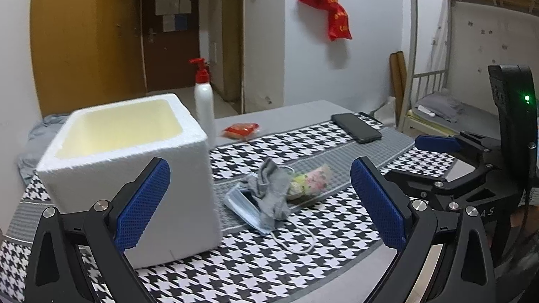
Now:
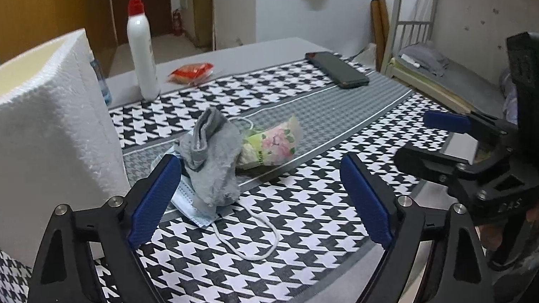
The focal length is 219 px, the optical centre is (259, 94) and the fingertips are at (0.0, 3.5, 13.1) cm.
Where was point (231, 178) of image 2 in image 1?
[284, 203]
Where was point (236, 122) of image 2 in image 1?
[282, 168]
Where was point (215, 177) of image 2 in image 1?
[275, 201]
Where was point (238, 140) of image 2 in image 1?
[288, 179]
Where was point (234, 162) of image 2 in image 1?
[286, 193]
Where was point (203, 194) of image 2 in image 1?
[267, 212]
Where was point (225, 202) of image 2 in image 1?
[281, 217]
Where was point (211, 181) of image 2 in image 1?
[272, 204]
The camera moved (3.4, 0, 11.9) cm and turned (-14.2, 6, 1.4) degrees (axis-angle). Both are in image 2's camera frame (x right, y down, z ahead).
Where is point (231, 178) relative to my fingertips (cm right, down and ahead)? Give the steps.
Match in image 1: (284, 203)
Lens distortion: too large to triangulate
Estimated depth ≈ 19.4 cm
Right of the camera ≈ -2.7 cm
Down from the camera ≈ 7.9 cm
Offset = (right, down, depth) - fingertips = (-2.7, 7.9, 19.4) - (0.0, 3.5, 13.1) = (-2.7, 4.4, 6.3) cm
Would closing now pinch that exact spot? no
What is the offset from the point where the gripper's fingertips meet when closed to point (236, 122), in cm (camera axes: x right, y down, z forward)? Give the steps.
Match in image 1: (282, 168)
Lens distortion: too large to triangulate
Estimated depth ≈ 31.0 cm
Right of the camera ≈ -3.4 cm
Down from the camera ≈ 3.9 cm
Offset = (right, down, depth) - fingertips = (-3.4, 3.9, 31.0) - (0.0, 3.5, 13.1) = (-3.4, 0.4, 17.9) cm
Would closing now pinch that exact spot? no
